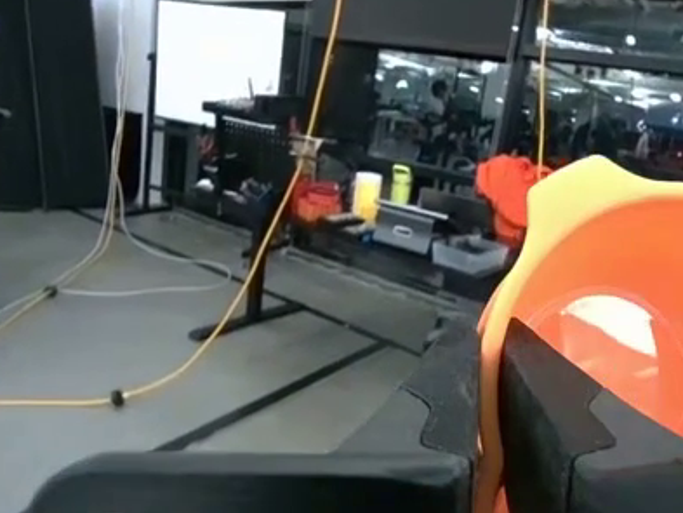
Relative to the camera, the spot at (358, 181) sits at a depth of 2.43 m.
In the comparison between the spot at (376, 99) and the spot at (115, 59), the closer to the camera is the spot at (376, 99).
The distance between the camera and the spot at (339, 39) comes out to 3.85 m.
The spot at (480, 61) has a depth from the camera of 3.44 m.
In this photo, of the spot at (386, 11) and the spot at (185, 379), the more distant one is the spot at (386, 11).
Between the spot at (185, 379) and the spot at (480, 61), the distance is 2.50 m.
